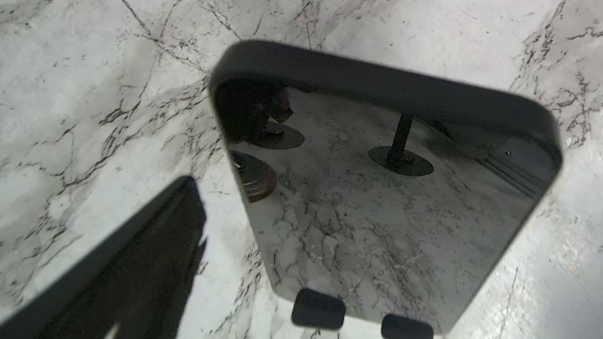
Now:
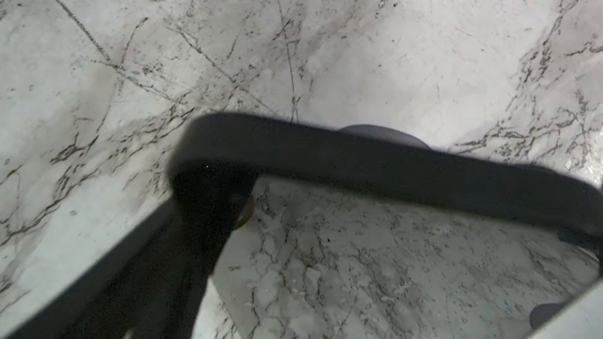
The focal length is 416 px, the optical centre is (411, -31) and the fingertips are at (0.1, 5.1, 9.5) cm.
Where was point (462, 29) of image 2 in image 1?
[468, 12]
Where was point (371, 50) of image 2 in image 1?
[383, 30]
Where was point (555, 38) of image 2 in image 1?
[557, 22]
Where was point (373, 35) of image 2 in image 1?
[385, 16]
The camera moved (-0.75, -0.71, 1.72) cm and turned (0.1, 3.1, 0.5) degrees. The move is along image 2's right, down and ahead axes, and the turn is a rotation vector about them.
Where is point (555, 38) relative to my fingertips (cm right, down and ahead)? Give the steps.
Same point in image 1: (557, 22)
Lens distortion: small
Without the rotation = (557, 22) rotated by (-0.1, -3.1, -0.5) degrees = (533, 21)
Disparity in x = 533 - 555 = -22 px
Pixels from centre = 533 - 411 = 122 px
Depth = (focal length · move right - pixels from centre · move ahead) / disparity = (416 · (-0.75) - 122 · 1.72) / (-22) = (-312 - 209.84) / (-22) = -521.84 / (-22) = 23.7 cm
Right of the camera ≈ 8.2 cm
Down from the camera ≈ 3.6 cm
Offset = (right, down, depth) - fingertips = (8.2, 3.6, 23.7) - (0.1, 5.1, 9.5) = (8.1, -1.5, 14.2) cm
Between the fingers? no
